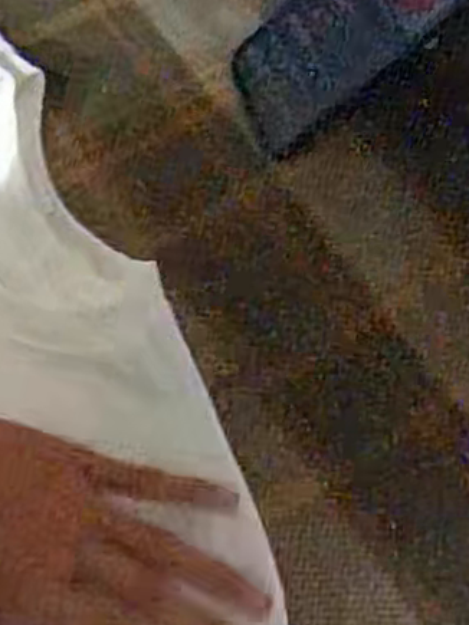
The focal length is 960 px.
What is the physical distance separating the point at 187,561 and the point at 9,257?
0.642 ft

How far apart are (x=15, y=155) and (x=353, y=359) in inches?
8.94

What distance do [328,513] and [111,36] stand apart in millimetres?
321

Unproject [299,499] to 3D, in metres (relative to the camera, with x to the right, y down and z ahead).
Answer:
(0.034, 0.094, 0.507)

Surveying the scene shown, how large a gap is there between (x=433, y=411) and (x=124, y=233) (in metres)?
0.203

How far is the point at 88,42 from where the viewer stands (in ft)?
1.992

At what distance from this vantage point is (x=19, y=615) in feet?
1.482

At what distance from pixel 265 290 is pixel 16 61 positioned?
0.212m

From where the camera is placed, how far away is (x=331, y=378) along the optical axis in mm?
526

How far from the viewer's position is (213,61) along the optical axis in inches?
23.16

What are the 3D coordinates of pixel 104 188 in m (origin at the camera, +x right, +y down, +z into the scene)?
(-0.077, -0.074, 0.579)

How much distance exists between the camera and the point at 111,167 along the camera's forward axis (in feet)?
1.913

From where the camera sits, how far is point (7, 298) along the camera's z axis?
1.772 ft

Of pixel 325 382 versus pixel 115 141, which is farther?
pixel 115 141

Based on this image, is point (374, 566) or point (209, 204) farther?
point (209, 204)

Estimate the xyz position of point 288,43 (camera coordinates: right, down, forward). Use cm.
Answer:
(3.2, -16.4, 57.3)

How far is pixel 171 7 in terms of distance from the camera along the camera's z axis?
0.610 m

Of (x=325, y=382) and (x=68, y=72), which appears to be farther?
(x=68, y=72)

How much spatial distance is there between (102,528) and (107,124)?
0.814 ft

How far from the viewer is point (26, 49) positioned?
597 mm

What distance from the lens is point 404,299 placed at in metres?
0.529
